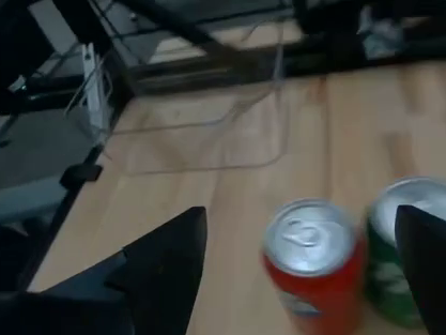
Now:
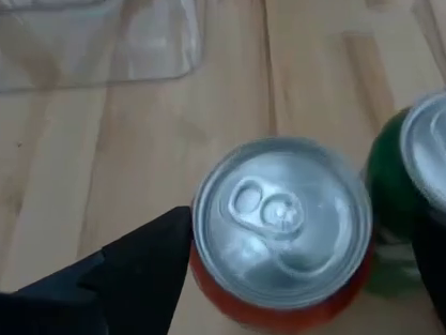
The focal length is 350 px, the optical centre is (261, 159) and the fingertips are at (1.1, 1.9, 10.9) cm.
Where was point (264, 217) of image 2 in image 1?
[301, 236]
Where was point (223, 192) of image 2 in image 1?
[281, 225]
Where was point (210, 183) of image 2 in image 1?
[274, 221]
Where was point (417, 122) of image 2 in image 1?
[389, 192]
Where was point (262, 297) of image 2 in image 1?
[298, 272]
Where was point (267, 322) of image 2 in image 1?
[302, 288]
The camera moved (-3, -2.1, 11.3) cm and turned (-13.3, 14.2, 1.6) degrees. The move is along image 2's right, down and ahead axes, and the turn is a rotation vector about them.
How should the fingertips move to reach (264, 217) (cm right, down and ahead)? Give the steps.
Same point in image 1: (301, 236)
Lens distortion: small
With the camera's turn undone = (301, 236) rotated by (13.3, -14.2, -1.6) degrees = (214, 153)
Parallax in y = 153 − 217 = -64 px
Pixels from centre = 153 − 159 = -6 px
Depth = (focal length × move down − pixels from centre × move ahead) ÷ parallax = (350 × (-2.1) − (-6) × 11.3) ÷ (-64) = (-735 − (-67.8)) ÷ (-64) = -667.2 ÷ (-64) = 10.4 cm
Right of the camera = (x − centre x) × depth ÷ focal length = (264 − 261) × 10.4 ÷ 350 = 0.1 cm
Down from the camera = (y − centre y) × depth ÷ focal length = (217 − 159) × 10.4 ÷ 350 = 1.7 cm
From the fingertips = (right, down, depth) − fingertips = (0.1, 1.7, 10.4) − (1.1, 1.9, 10.9) = (-1.0, -0.2, -0.5) cm
Is that point where the fingertips would close? yes
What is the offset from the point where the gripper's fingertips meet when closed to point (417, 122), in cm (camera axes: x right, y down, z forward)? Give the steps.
Same point in image 1: (389, 192)
Lens distortion: small
With the camera's turn undone = (389, 192) rotated by (13.3, -14.2, -1.6) degrees = (297, 108)
Parallax in x = 297 − 417 = -120 px
Pixels from centre = 297 − 261 = 36 px
Depth = (focal length × move right − pixels from centre × move ahead) ÷ parallax = (350 × (-3) − 36 × 11.3) ÷ (-120) = (-1050 − 406.8) ÷ (-120) = -1456.8 ÷ (-120) = 12.1 cm
Right of the camera = (x − centre x) × depth ÷ focal length = (417 − 261) × 12.1 ÷ 350 = 5.4 cm
Down from the camera = (y − centre y) × depth ÷ focal length = (122 − 159) × 12.1 ÷ 350 = -1.3 cm
From the fingertips = (right, down, depth) − fingertips = (5.4, -1.3, 12.1) − (1.1, 1.9, 10.9) = (4.3, -3.2, 1.2) cm
Is that point where the fingertips would close? no
